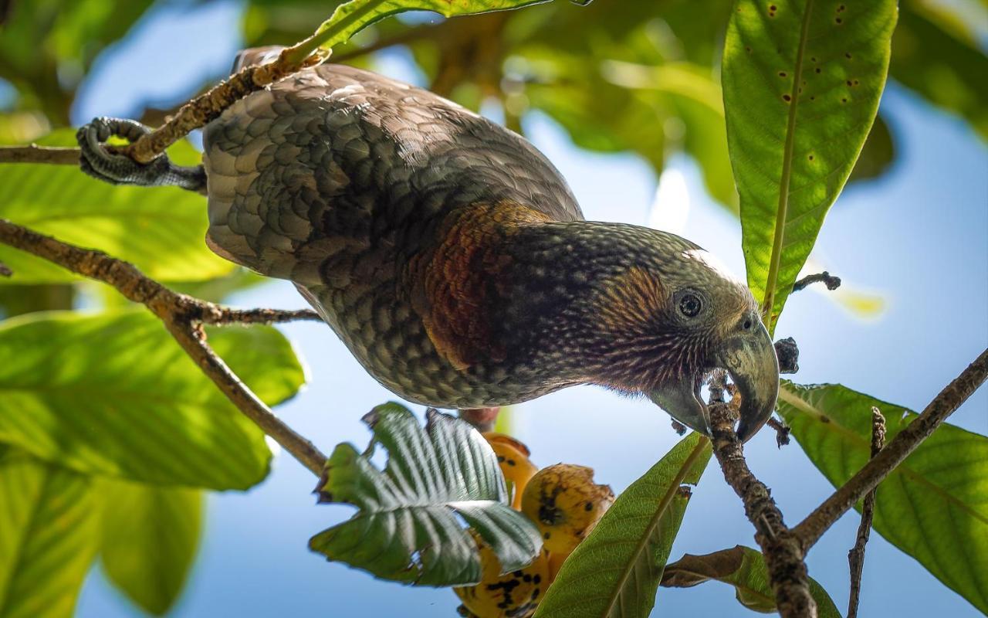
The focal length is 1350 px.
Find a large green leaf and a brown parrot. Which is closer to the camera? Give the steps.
Large green leaf: pixel (422, 502), depth: about 51.8 cm
Brown parrot: pixel (455, 251), depth: about 64.4 cm
Comparison: 51.8 < 64.4
Closer to the camera: large green leaf
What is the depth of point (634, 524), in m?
0.591
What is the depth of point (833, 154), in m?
0.605
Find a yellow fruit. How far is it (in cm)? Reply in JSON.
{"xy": [505, 589], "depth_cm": 59.4}
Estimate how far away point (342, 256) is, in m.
0.668
